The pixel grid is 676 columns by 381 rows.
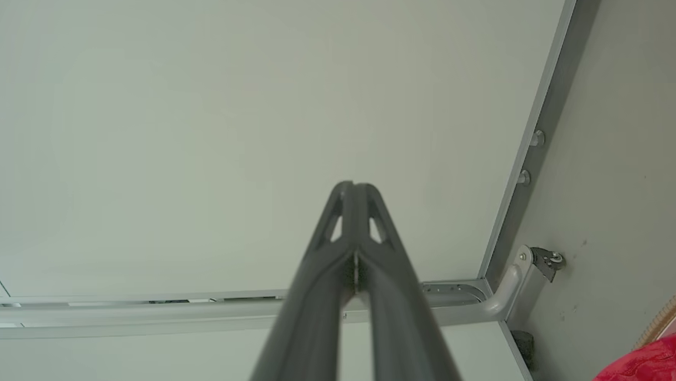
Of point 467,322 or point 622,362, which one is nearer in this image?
point 622,362

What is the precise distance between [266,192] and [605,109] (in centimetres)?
63.4

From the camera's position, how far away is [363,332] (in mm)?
833

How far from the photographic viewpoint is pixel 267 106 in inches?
26.23

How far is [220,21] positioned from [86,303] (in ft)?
2.33

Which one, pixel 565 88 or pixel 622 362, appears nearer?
pixel 622 362

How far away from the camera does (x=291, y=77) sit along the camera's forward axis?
641 millimetres

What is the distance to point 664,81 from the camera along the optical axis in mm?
509

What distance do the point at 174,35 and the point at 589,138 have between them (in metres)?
0.73

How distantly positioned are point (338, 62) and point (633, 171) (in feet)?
1.64

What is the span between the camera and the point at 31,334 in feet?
2.61

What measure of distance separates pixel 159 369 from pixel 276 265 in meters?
0.30

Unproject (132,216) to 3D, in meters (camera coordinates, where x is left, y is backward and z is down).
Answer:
(0.414, -0.770, 0.052)

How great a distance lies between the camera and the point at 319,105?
0.68m

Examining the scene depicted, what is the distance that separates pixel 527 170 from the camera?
87.3cm

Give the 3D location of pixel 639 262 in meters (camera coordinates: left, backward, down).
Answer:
(-0.464, -0.576, 0.112)

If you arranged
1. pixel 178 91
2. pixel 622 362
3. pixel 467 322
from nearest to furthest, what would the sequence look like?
pixel 622 362
pixel 178 91
pixel 467 322

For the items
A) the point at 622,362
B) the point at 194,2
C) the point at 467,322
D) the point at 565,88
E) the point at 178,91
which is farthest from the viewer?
the point at 467,322

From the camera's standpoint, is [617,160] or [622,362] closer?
[622,362]

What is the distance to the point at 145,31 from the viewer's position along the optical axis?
0.57m

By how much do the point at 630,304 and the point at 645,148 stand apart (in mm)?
248

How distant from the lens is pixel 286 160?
73.6cm

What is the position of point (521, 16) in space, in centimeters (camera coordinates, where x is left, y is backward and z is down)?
(-30.7, -60.4, -29.0)
